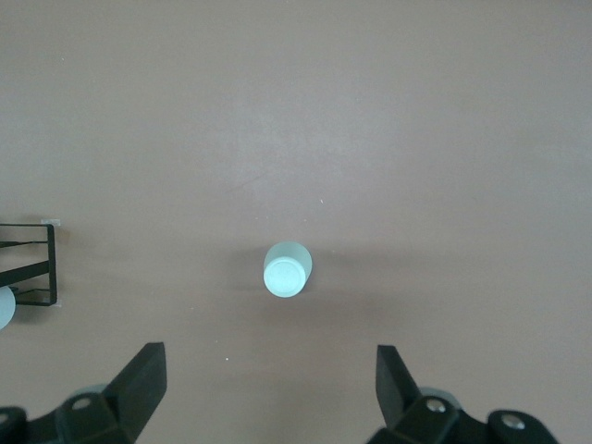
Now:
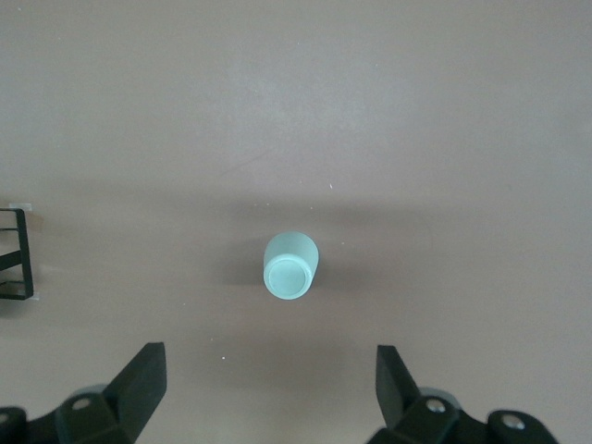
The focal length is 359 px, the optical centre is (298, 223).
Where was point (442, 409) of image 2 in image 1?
on the gripper
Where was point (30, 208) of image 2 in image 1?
[58, 223]
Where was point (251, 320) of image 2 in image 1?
[252, 322]
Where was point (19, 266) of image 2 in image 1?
[46, 275]
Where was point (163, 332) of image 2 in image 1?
[171, 334]
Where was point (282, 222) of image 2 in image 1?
[280, 233]
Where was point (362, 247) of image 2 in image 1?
[350, 254]
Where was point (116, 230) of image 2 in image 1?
[133, 242]
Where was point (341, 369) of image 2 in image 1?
[334, 368]
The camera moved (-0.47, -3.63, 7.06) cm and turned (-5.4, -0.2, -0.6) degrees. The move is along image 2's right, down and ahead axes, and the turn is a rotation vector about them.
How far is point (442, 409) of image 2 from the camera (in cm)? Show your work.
Same point in image 1: it moves with the camera, so can't triangulate
Estimated depth ≈ 10.2 cm
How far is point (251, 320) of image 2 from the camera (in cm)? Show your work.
Same point in image 1: (252, 322)
Lens distortion: small
Corrected for the turn = (252, 322) rotated by (5.4, 0.2, 0.6) degrees = (253, 286)
Shift in y = 286 - 320 = -34 px
Pixels from centre = 286 - 223 = 63 px
Depth = (focal length * move down - pixels from centre * move ahead) / shift = (359 * (-3.63) - 63 * 7.06) / (-34) = (-1303.17 - 444.78) / (-34) = -1747.95 / (-34) = 51.4 cm
